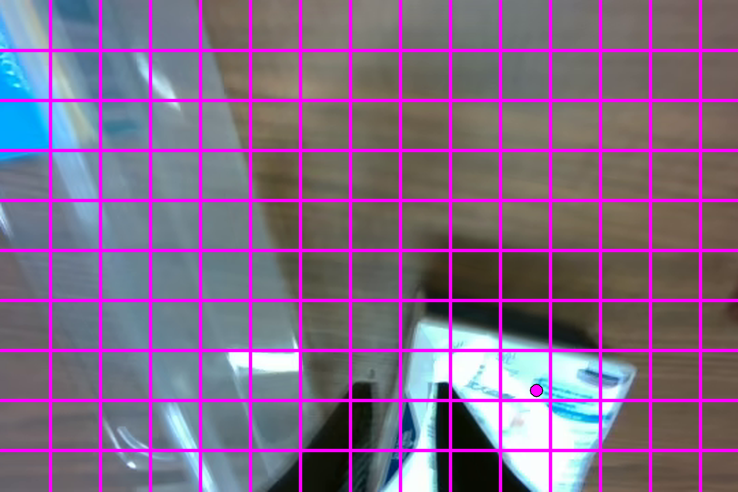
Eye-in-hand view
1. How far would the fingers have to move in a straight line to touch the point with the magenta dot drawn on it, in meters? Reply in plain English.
The point with the magenta dot drawn on it is located 0.091 m from the end effector's fingertips.
